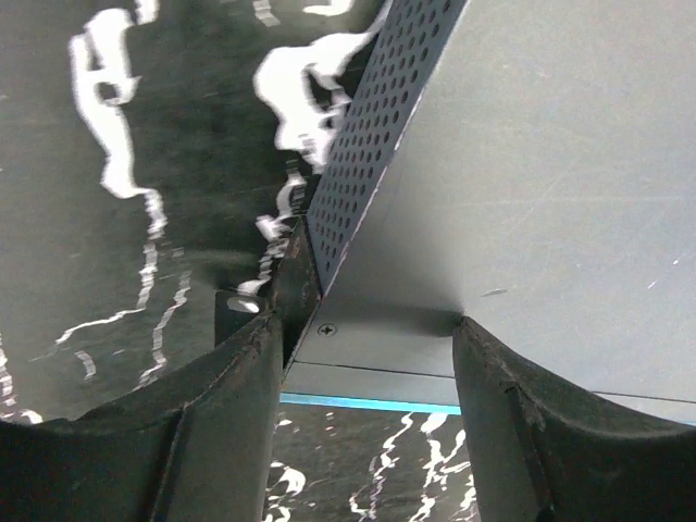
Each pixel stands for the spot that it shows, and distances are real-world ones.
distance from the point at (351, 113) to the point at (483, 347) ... 78 mm
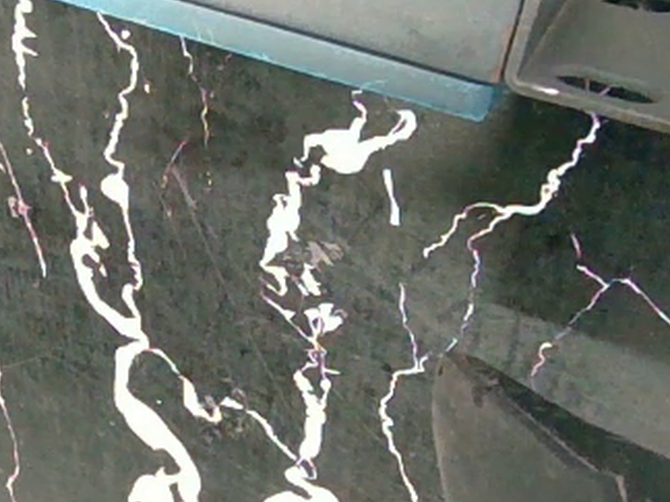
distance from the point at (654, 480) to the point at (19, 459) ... 220 mm
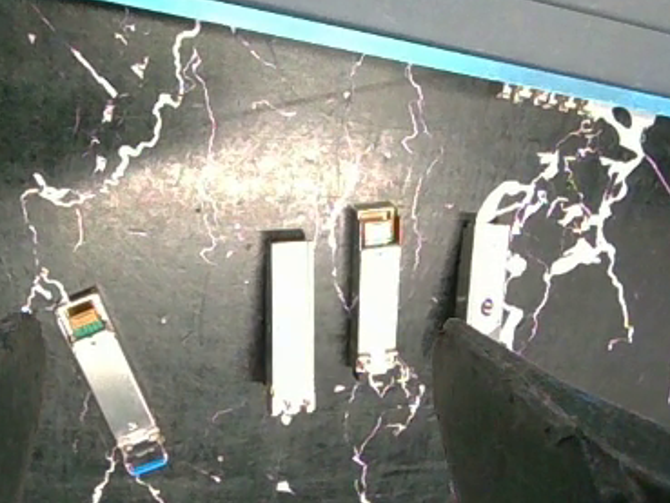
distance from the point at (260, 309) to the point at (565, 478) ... 168 mm
